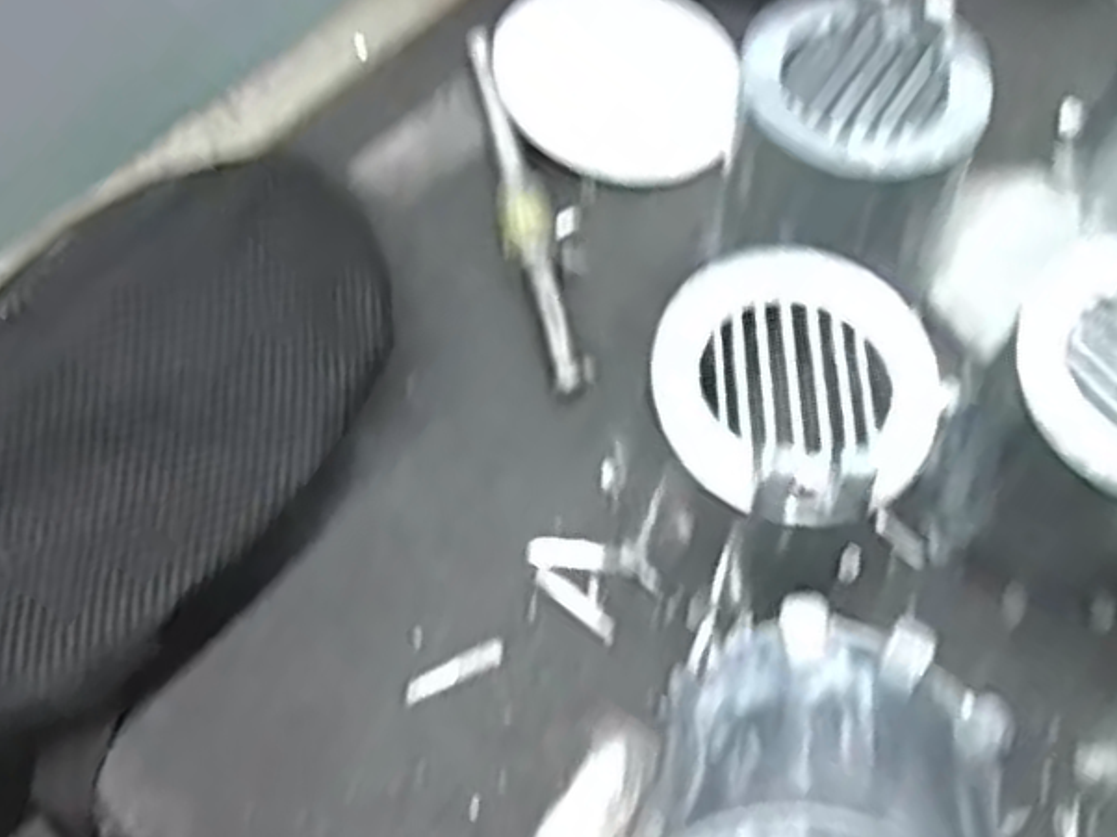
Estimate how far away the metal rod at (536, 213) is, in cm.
54.2
